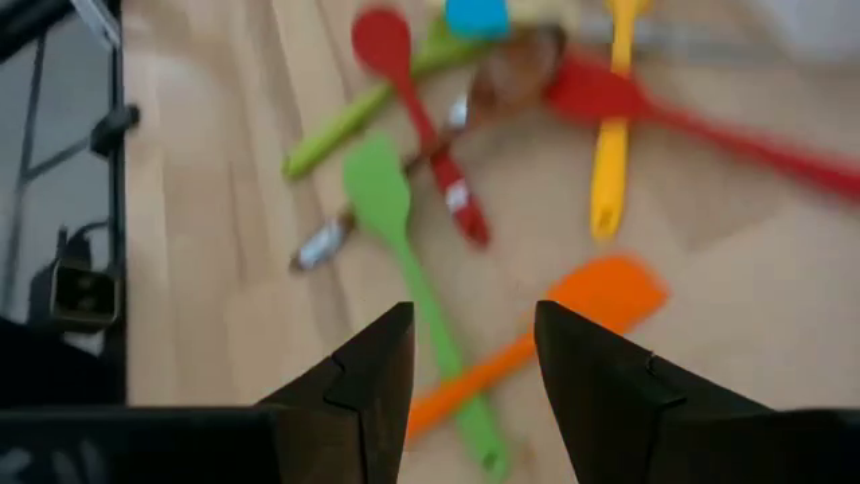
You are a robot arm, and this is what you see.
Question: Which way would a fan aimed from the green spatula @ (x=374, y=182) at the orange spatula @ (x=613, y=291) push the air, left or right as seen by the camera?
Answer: Right

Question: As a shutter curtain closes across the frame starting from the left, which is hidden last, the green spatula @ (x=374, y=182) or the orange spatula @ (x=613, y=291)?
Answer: The orange spatula

